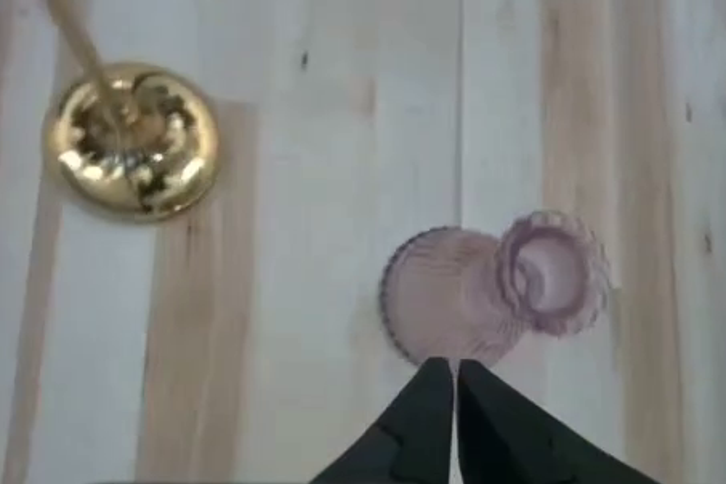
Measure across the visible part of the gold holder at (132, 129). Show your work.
True size ≈ 6.0 cm
Opposite edges: (69, 183), (148, 65)
Apparent size = √((148 − 69)² + (183 − 65)²) = 142 px
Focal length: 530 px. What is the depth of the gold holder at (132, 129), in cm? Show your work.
Distance from the camera = focal length × true size ÷ apparent size = 530 × 6.0 ÷ 142 = 22.4 cm
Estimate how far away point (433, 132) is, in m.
0.253
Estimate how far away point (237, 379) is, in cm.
21.4
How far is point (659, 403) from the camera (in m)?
0.267
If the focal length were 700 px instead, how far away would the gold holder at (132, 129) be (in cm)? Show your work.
Distance from the camera = focal length × true size ÷ apparent size = 700 × 6.0 ÷ 142 = 29.6 cm
